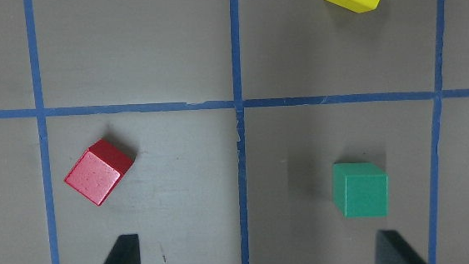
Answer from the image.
[request] Find the true width of the red block at (102, 165). I need it in centimetres. Leave out the unit.
[reply] 4.9
[request] How far away does the red block at (102, 165) sit from the point where this was shot, in centimetres? Leave out the unit.
[reply] 43.2
